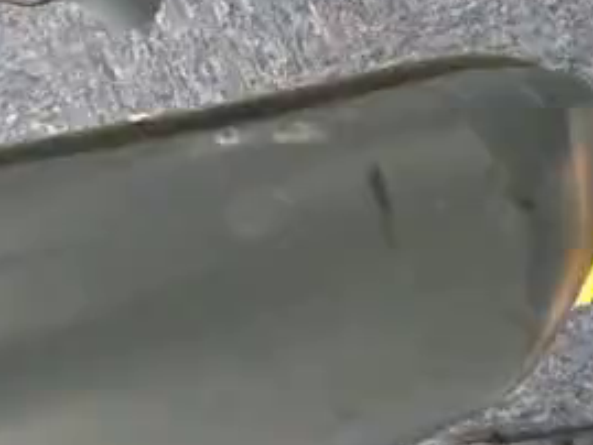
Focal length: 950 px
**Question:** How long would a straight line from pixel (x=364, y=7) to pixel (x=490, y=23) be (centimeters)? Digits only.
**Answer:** 9.3

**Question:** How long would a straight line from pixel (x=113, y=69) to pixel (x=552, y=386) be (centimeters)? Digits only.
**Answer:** 42.7

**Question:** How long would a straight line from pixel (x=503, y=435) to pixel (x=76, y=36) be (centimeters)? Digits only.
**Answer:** 47.0

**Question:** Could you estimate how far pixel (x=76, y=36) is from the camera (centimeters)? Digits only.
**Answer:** 79.5

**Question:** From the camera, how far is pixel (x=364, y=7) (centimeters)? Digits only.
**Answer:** 67.6

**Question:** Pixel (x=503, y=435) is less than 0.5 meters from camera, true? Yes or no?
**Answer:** no

